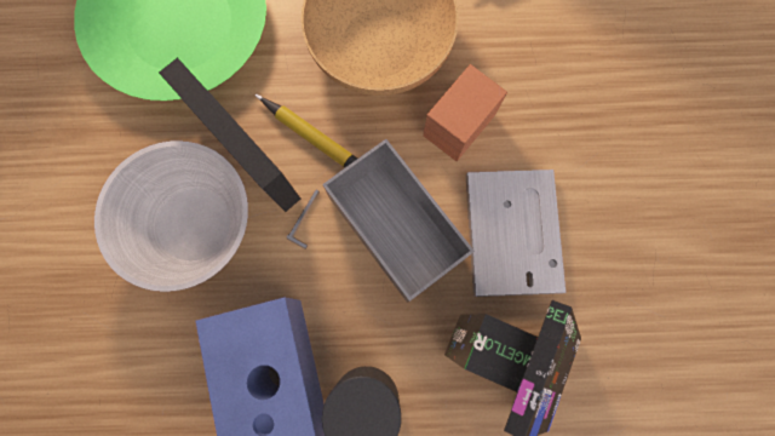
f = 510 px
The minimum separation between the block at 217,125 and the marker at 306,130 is 3.4 cm.
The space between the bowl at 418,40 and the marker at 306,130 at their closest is 4.8 cm.
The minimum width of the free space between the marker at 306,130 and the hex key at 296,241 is 3.3 cm.
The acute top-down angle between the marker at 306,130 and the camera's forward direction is 54°.
